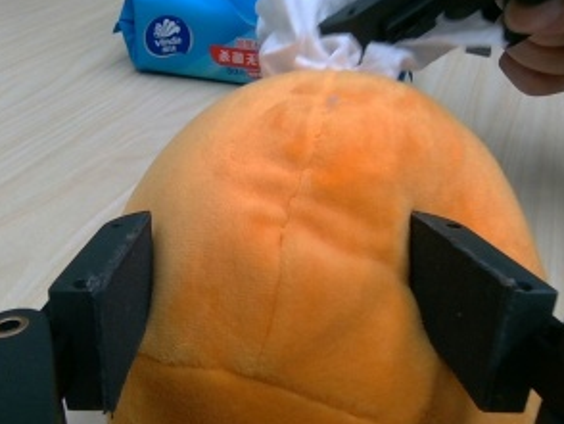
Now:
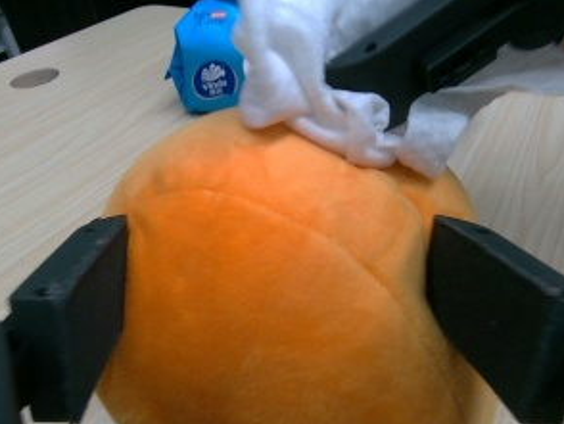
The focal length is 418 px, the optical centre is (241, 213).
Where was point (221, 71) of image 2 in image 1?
[176, 28]
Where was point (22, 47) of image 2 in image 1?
out of view
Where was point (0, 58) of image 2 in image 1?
out of view
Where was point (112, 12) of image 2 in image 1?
out of view
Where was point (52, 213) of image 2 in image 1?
out of view
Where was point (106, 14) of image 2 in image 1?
out of view
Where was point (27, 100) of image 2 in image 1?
out of view
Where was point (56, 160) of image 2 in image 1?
out of view
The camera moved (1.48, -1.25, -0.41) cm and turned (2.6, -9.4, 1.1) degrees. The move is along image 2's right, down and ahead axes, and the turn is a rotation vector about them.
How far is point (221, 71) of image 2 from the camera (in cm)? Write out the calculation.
Same point in image 1: (176, 28)
Lens distortion: small
Without the rotation = (176, 28) rotated by (-2.6, 9.4, -1.1) degrees = (242, 53)
Disparity in x = 242 − 221 = 21 px
Pixels from centre = 242 − 241 = 1 px
Depth = (focal length × move right − pixels from centre × move ahead) / disparity = (418 × 1.48 − 1 × (-0.41)) / 21 = (618.64 − (-0.41)) / 21 = 619.05 / 21 = 29.5 cm
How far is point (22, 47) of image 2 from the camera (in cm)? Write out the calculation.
Same point in image 1: out of view, so can't triangulate
Depth by eye ≈ 180.2 cm
